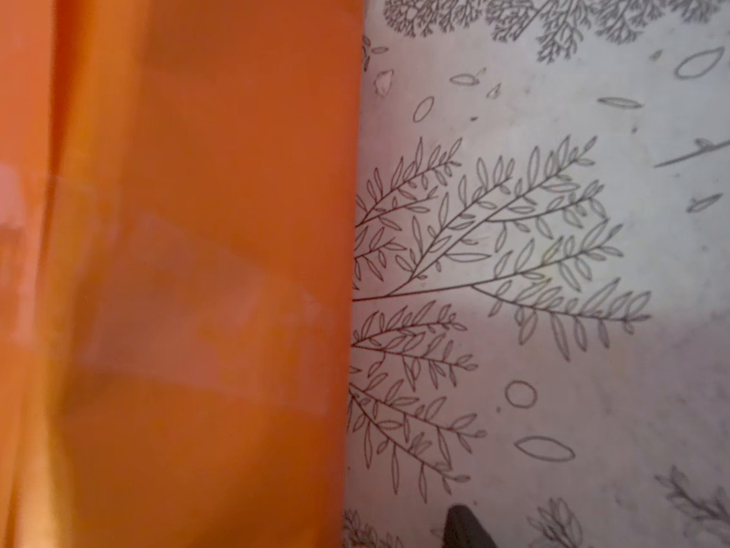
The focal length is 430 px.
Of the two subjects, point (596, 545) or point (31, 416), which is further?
point (596, 545)

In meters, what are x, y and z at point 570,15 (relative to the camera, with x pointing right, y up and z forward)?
(0.049, 0.058, 0.108)

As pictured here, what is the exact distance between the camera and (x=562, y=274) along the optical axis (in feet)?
0.323

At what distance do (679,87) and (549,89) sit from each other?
2.6 centimetres

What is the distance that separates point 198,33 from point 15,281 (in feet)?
0.138

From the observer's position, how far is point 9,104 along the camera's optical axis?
0.060 metres

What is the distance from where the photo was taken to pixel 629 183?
0.096m

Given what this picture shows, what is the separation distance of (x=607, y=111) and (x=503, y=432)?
71 mm

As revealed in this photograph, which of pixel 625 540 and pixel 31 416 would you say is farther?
pixel 625 540

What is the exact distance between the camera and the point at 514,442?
0.096 metres

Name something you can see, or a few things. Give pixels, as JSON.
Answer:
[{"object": "shiny clear tape strip", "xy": [204, 317]}]

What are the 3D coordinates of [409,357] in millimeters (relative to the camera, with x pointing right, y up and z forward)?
(11, -20, 110)

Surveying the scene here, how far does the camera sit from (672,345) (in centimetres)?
8.7

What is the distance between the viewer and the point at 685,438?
0.275 feet

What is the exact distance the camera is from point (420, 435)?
10.5 centimetres

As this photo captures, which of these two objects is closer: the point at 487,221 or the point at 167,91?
the point at 167,91

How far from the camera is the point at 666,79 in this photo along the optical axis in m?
0.096

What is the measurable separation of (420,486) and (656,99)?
0.318ft
